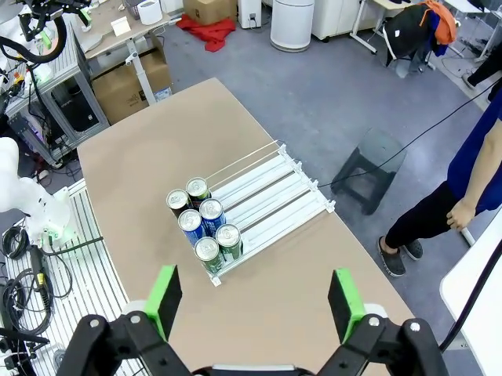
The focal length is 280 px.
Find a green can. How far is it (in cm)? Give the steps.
Pixel: (227, 236)
Endpoints: (219, 245), (241, 238)
Size in the image = √((241 − 219)² + (245 − 238)²) = 23 px
Actual size ≈ 4.9 cm
Distance from the camera = focal length × actual size ÷ size in the image = 280 × 4.9 ÷ 23 = 59.7 cm
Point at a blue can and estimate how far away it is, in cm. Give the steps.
Pixel: (212, 207)
Endpoints: (203, 220), (224, 213)
Size in the image = √((224 − 203)² + (220 − 213)²) = 22 px
Actual size ≈ 4.8 cm
Distance from the camera = focal length × actual size ÷ size in the image = 280 × 4.8 ÷ 22 = 61.1 cm
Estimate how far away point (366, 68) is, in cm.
236.8
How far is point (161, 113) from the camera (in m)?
0.949
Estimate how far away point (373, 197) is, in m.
1.600
